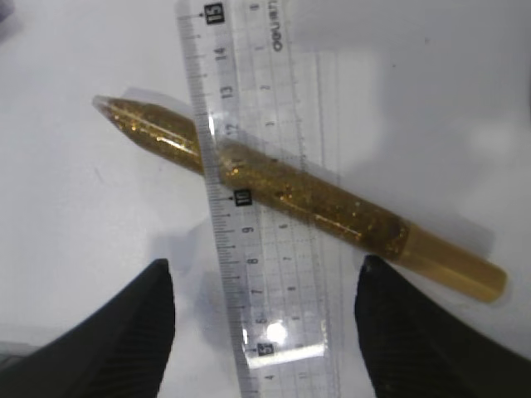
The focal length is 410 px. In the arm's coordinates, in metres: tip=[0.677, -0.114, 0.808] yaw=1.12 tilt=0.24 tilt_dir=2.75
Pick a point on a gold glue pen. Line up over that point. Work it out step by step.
Gold glue pen: pixel (299, 195)
Going straight down, the gripper lands at: (263, 262)
Gap right in the image ≈ 0.011 m
Gap up in the image ≈ 0.022 m
Image right, in the arm's axes = (cos(yaw), sin(yaw)) = (cos(1.12), sin(1.12)) = (0.436, 0.900)
Image up, in the arm's axes = (-sin(yaw), cos(yaw)) = (-0.900, 0.436)
Move = gap right * image right + gap up * image up = 0.011 * (0.436, 0.900) + 0.022 * (-0.900, 0.436) = (-0.015, 0.019) m
New position = tip + move = (0.677, -0.114) + (-0.015, 0.019) = (0.662, -0.095) m
Length of the move = sqrt((-0.015)^2 + 0.019^2) = 0.024 m
Lined up before the move (within 0.02 m)? 0.024 >= 0.02, so no
